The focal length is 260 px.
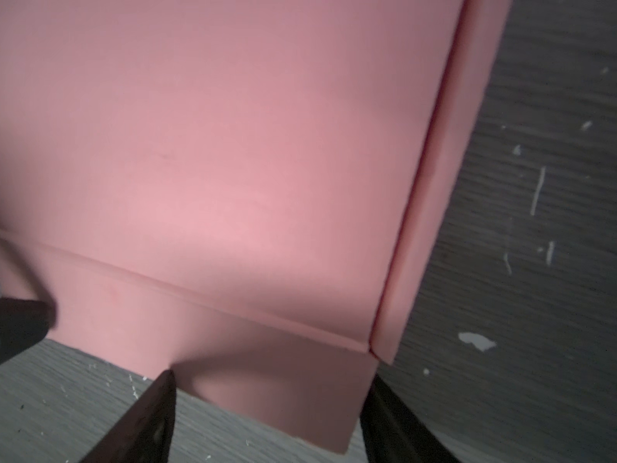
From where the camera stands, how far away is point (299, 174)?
0.07 meters

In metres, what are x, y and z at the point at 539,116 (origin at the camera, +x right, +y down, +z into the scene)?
(0.082, -0.039, 0.109)

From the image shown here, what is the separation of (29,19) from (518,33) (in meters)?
0.16

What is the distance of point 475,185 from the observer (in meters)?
0.11

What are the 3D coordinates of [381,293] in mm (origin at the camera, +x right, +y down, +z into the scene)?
(19, 16, 74)

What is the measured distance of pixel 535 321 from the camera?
112mm

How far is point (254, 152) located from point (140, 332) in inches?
2.72

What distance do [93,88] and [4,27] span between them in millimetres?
35

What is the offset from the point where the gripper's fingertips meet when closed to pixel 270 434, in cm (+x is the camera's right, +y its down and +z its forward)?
(-0.2, 3.9, 2.9)

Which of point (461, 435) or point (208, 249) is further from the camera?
point (461, 435)

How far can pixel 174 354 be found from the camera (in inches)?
3.25

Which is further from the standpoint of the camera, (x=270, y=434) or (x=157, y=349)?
(x=270, y=434)

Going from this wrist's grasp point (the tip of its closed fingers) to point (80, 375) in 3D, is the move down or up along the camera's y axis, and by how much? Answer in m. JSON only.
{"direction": "down", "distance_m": 0.024}

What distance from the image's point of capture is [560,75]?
0.11m

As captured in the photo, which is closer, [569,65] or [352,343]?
[352,343]

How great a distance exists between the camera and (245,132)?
0.210 ft

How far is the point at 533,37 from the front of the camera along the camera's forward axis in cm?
10.7

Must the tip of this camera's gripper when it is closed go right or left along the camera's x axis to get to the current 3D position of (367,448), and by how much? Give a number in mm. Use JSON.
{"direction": "right", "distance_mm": 35}

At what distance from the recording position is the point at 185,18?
0.201 ft

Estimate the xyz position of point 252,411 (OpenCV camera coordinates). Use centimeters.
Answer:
(-1.9, 5.7, 8.5)

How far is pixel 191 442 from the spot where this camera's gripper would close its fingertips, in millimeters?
74

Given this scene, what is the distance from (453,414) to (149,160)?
14.4 centimetres

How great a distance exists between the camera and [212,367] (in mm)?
82

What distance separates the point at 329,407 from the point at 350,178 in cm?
6.5
